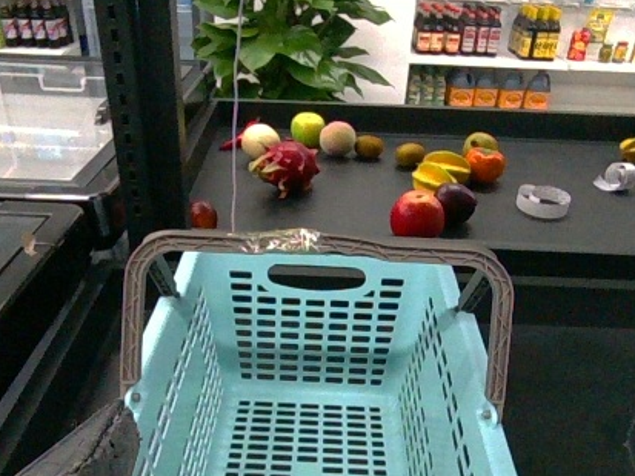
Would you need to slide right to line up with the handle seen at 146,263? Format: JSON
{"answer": false}
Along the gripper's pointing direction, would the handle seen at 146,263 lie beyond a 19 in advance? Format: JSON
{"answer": false}
